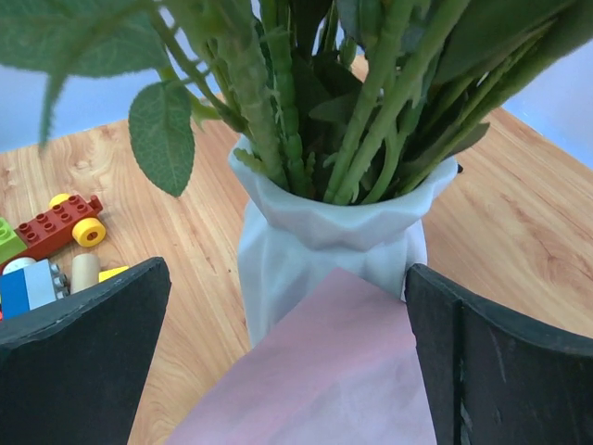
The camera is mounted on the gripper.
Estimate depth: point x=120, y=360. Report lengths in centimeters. Roughly 11.1 cm from the viewpoint.
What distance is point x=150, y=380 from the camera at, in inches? Maybe 12.2 in.
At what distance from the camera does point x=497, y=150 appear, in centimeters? Point x=497, y=150 sits about 49.1 cm away.
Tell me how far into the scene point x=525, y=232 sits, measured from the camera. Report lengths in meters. Close to 0.409 m.
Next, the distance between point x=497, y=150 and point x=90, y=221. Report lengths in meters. roughly 0.470 m
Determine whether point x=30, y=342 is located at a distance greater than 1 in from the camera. Yes.
